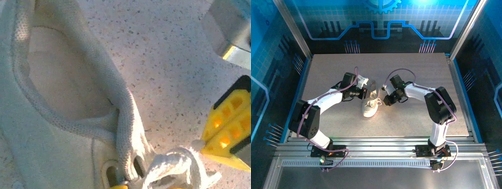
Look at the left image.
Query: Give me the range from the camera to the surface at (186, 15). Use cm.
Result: 27.9cm.
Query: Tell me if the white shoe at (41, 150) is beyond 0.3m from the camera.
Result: Nope.
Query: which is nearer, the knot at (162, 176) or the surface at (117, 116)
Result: The knot at (162, 176).
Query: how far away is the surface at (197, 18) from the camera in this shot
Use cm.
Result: 28.5cm.
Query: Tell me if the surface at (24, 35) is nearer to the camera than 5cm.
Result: Nope.
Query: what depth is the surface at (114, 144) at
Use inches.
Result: 4.5in.
